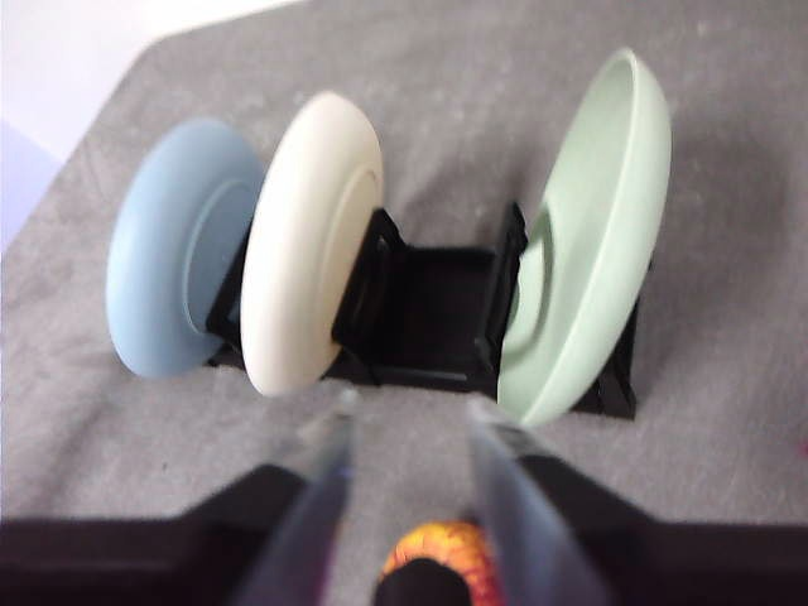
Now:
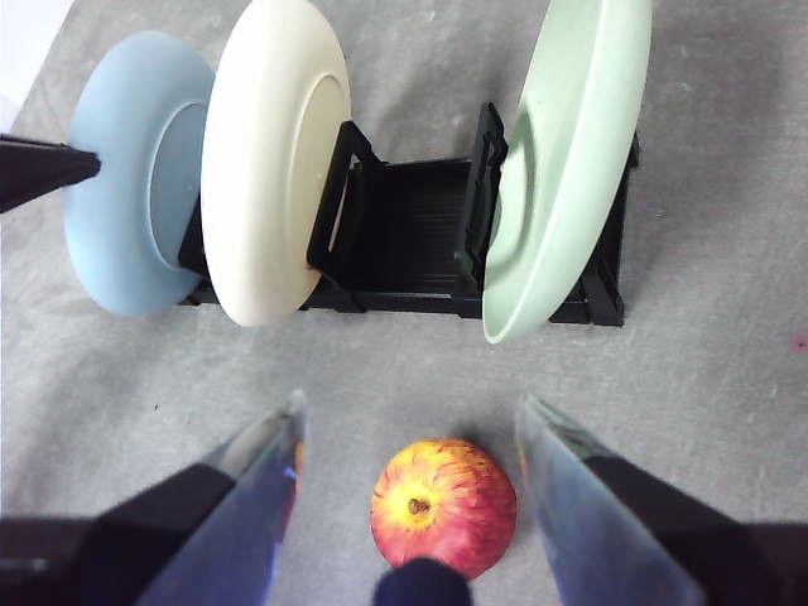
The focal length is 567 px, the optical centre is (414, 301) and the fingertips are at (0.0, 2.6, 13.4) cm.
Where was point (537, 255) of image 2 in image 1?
[560, 350]
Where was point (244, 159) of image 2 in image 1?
[287, 244]
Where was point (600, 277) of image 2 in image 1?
[614, 370]
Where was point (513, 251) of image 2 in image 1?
[529, 340]
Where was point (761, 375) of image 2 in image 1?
[769, 479]
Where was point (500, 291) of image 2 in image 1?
[516, 377]
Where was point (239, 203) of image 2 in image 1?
[277, 283]
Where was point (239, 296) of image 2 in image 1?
[264, 364]
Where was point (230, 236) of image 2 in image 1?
[265, 309]
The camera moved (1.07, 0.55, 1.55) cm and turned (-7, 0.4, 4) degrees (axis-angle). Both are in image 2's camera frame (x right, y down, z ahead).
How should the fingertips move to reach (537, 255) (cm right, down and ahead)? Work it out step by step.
In image 1: (560, 350)
Lens distortion: small
Corrected for the turn = (560, 350) rotated by (7, -0.4, -4) degrees = (556, 271)
Shift in x = 556 − 537 = 19 px
Pixels from centre = 556 − 414 = 142 px
Depth = (focal length × move right − pixels from centre × move ahead) / shift = (567 × 1.07 − 142 × 1.55) / 19 = (606.69 − 220.1) / 19 = 386.59 / 19 = 20.3 cm
Right of the camera = (x − centre x) × depth / focal length = (537 − 414) × 20.3 / 567 = 4.4 cm
Down from the camera = (y − centre y) × depth / focal length = (255 − 301) × 20.3 / 567 = -1.6 cm
From the fingertips = (right, down, depth) − fingertips = (4.4, -1.6, 20.3) − (0.0, 2.6, 13.4) = (4.4, -4.2, 6.9) cm
Between the fingers? no
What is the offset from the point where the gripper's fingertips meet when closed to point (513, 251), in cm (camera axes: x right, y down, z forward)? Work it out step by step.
In image 1: (529, 340)
Lens distortion: small
Corrected for the turn = (529, 340) rotated by (7, -0.4, -4) degrees = (525, 263)
Shift in x = 525 − 513 = 12 px
Pixels from centre = 525 − 414 = 111 px
Depth = (focal length × move right − pixels from centre × move ahead) / shift = (567 × 1.07 − 111 × 1.55) / 12 = (606.69 − 172.05) / 12 = 434.64 / 12 = 36.2 cm
Right of the camera = (x − centre x) × depth / focal length = (513 − 414) × 36.2 / 567 = 6.3 cm
Down from the camera = (y − centre y) × depth / focal length = (251 − 301) × 36.2 / 567 = -3.2 cm
From the fingertips = (right, down, depth) − fingertips = (6.3, -3.2, 36.2) − (0.0, 2.6, 13.4) = (6.3, -5.8, 22.8) cm
Between the fingers? no
